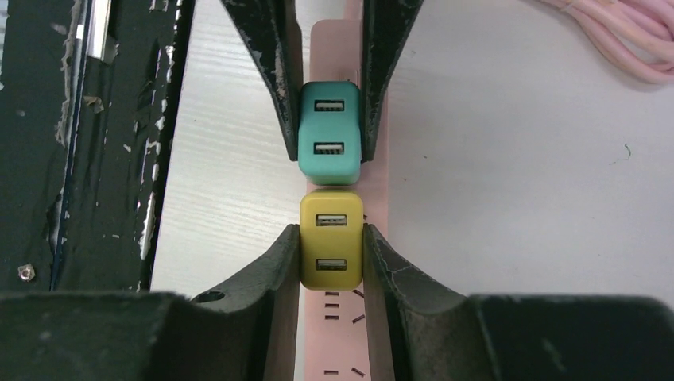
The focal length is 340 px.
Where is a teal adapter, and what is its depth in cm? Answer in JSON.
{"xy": [328, 144], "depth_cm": 14.1}
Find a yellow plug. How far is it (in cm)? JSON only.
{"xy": [331, 208], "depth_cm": 13.7}
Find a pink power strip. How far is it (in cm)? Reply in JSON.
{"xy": [335, 349], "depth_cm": 18.1}
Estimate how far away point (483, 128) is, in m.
0.23
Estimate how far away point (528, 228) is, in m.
0.23
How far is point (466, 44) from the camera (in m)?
0.23
